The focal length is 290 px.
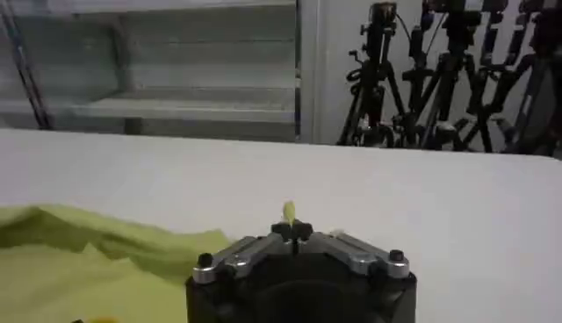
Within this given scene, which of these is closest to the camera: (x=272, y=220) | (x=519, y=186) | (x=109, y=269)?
(x=109, y=269)

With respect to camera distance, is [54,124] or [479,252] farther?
[54,124]

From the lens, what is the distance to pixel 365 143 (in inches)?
39.79

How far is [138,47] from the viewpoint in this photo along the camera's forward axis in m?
1.37

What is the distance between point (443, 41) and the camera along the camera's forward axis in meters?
1.19

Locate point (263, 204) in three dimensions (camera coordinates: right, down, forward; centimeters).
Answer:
(-2.6, 4.6, 36.7)

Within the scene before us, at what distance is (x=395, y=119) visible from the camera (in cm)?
105.3

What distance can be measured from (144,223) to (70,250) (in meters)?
0.07

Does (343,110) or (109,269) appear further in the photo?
(343,110)

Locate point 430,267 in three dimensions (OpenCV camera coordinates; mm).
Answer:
(134, 91, 264)

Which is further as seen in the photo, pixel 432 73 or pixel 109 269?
pixel 432 73

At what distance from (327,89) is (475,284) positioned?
1264mm

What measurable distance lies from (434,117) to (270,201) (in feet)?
2.86

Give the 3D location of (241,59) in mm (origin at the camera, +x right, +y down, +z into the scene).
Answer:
(-194, -481, 1296)

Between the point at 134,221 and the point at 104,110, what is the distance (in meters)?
0.97

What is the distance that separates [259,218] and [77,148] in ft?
1.44

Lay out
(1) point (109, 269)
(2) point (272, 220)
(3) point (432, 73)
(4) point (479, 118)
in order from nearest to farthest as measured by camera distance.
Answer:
(1) point (109, 269) < (2) point (272, 220) < (3) point (432, 73) < (4) point (479, 118)

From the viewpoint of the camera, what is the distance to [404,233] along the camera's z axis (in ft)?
1.01

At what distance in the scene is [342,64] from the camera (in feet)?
4.47

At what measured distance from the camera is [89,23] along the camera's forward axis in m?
1.23

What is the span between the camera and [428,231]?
1.021 ft

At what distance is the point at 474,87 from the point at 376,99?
0.41m

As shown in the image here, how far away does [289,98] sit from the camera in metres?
1.16
